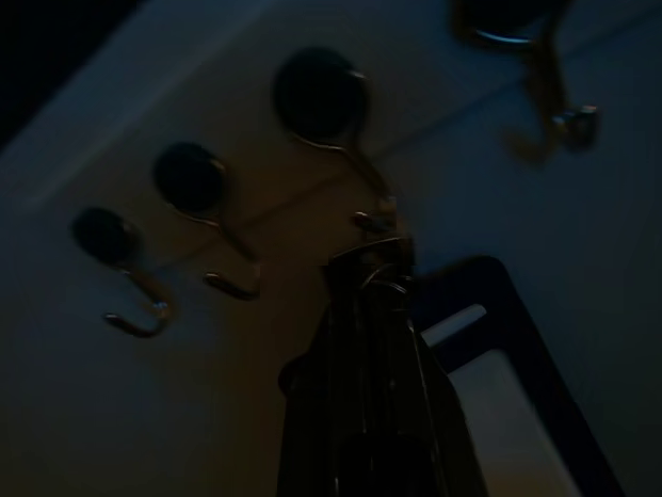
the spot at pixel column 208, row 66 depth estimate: 0.097 metres
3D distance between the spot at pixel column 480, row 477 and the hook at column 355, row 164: 0.069 metres
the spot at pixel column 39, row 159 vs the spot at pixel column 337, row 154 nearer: The spot at pixel column 337, row 154
